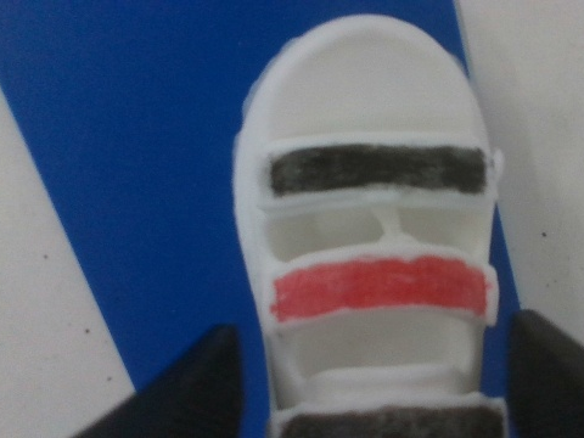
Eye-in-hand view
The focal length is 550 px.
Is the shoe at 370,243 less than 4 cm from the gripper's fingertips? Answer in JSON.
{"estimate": true}

